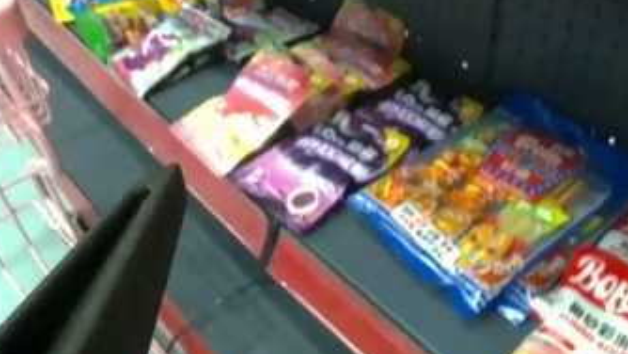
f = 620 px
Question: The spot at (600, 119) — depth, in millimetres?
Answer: 597 millimetres

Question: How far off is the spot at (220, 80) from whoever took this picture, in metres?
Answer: 0.791 metres

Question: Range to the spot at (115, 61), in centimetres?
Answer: 82.1 centimetres

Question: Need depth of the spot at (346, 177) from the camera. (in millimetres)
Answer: 608 millimetres

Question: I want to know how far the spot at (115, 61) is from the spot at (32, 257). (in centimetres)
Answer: 63.8 centimetres

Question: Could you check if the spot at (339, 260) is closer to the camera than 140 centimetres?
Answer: Yes

